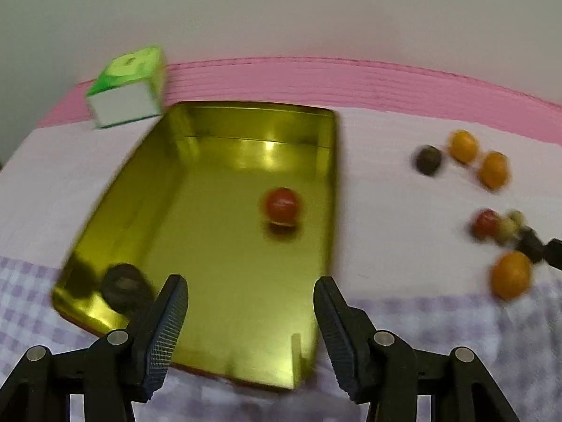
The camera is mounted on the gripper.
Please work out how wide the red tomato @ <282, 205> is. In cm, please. 2.8cm
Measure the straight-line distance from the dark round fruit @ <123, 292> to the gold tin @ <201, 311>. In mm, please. 57mm
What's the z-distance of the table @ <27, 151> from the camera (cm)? 36.8cm
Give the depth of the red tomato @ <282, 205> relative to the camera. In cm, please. 21.9cm
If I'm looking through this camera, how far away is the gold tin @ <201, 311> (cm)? 19.5cm
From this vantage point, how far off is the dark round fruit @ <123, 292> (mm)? 182mm
